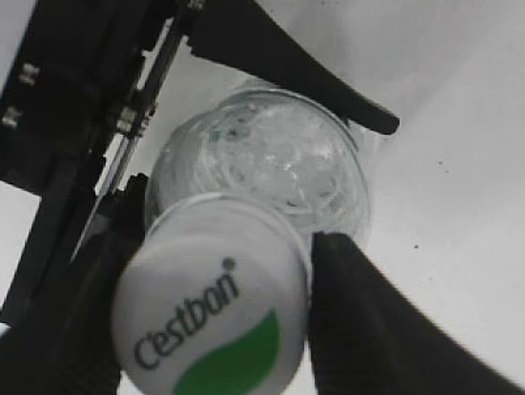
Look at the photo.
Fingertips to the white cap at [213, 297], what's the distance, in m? 0.03 metres
